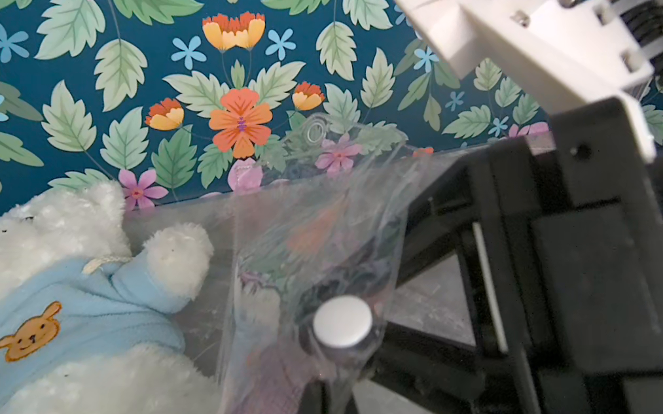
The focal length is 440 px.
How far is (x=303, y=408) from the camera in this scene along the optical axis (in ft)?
0.29

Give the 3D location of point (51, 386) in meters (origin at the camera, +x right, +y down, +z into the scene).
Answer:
(-0.162, 0.096, 0.268)

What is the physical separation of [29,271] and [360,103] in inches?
14.47

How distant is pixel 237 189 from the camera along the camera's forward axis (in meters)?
0.54

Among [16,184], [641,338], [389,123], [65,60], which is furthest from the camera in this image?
[389,123]

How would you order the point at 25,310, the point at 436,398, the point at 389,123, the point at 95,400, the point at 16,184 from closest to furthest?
the point at 436,398 → the point at 95,400 → the point at 25,310 → the point at 16,184 → the point at 389,123

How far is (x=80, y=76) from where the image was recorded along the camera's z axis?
1.333 feet

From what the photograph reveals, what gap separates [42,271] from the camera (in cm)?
30.6

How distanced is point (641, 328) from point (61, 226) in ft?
1.15

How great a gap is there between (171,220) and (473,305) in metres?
0.42

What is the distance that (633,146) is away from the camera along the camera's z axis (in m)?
0.10

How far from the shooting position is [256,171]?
0.54m

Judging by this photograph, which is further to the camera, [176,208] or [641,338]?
[176,208]

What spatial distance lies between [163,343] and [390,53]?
37.2 cm

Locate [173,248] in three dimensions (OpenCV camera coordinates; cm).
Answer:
(-10.5, 2.4, 29.7)

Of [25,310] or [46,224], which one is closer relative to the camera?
[25,310]

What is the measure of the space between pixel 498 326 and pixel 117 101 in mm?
426

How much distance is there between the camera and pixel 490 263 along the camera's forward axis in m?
0.11

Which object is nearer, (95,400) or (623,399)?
(623,399)

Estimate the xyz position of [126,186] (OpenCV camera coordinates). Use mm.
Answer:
(-227, -24, 489)

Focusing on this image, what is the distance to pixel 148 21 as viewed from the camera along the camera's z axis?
1.301ft

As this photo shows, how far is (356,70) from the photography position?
0.50m

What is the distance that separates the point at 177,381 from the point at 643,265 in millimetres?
254
